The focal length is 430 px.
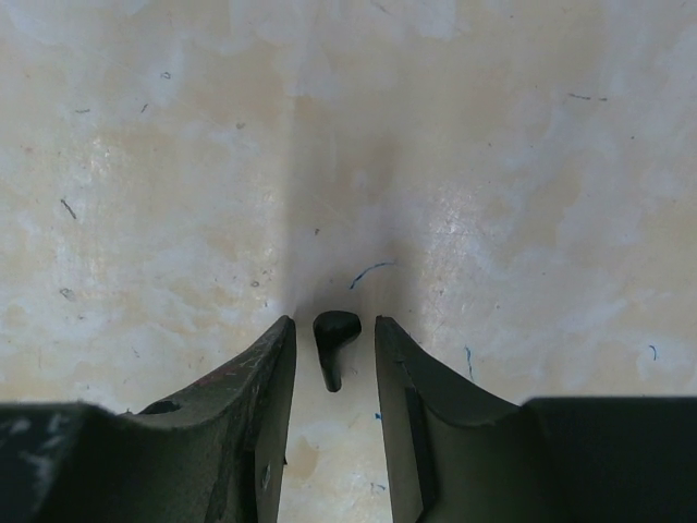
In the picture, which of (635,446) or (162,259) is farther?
(162,259)

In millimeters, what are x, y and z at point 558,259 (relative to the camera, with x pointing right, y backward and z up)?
(71, -144, 2)

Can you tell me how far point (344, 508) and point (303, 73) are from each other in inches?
6.61

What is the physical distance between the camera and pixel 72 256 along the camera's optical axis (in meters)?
0.15

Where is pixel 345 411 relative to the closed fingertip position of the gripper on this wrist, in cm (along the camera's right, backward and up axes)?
(0.3, -1.5, -3.6)

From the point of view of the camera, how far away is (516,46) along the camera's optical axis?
0.409ft

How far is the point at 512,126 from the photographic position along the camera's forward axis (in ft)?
0.43

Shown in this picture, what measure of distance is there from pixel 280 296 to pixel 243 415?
0.276ft

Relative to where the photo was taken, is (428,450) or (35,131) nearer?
(428,450)

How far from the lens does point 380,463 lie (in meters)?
0.17

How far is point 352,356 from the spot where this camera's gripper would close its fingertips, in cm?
1.6

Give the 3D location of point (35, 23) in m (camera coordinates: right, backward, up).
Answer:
(-0.093, -0.125, 0.071)

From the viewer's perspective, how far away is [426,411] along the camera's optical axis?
0.07 meters

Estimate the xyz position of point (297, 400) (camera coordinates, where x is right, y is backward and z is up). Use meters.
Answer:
(-0.019, -0.162, -0.052)

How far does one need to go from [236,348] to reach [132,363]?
4.1 centimetres

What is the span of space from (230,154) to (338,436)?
112mm

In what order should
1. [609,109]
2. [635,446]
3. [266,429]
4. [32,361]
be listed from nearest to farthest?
[635,446], [266,429], [609,109], [32,361]

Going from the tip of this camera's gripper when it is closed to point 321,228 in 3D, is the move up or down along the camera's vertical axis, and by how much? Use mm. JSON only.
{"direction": "up", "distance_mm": 32}

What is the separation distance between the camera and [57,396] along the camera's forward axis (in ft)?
0.54

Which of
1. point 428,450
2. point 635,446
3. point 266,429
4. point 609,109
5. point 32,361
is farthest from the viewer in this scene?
point 32,361

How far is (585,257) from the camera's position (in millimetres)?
144

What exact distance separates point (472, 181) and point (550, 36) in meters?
0.05

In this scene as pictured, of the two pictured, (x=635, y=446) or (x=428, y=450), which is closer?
(x=635, y=446)

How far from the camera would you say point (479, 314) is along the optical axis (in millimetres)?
150

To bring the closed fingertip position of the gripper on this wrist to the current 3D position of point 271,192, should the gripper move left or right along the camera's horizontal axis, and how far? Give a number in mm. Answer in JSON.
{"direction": "left", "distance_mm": 21}

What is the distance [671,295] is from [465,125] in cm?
9.5

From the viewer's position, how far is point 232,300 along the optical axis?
15.0 cm
